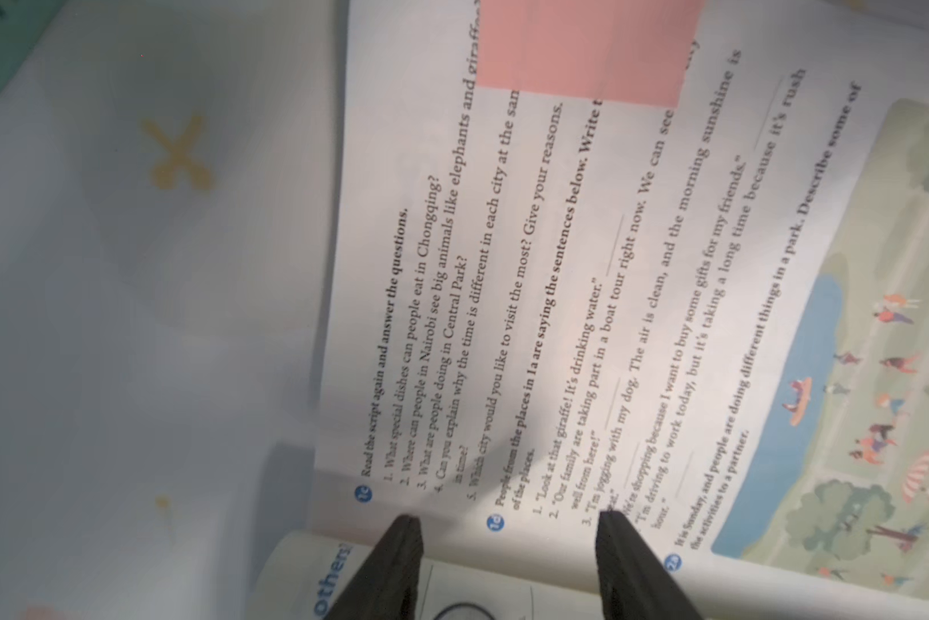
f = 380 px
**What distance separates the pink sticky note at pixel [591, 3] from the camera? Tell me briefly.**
Roughly 9.9 cm.

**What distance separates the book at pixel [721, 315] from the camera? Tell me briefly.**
Roughly 11.5 cm.

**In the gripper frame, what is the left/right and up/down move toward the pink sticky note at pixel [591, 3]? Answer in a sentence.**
Jog 2.0 cm right and 10.4 cm up.

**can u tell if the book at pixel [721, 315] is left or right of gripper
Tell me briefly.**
Right for the book at pixel [721, 315].

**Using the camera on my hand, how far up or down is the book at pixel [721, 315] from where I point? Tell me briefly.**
Around 2.8 cm up, I think.

